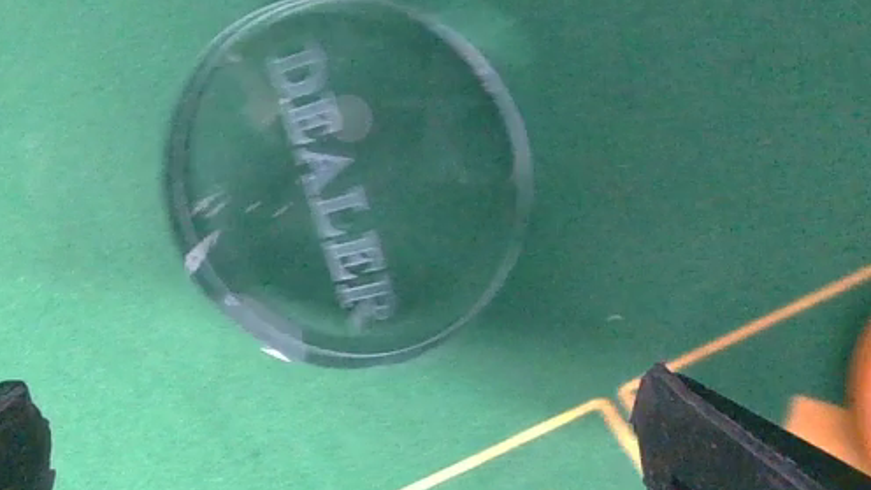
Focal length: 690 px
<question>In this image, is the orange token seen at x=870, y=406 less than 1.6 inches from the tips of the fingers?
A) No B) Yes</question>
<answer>A</answer>
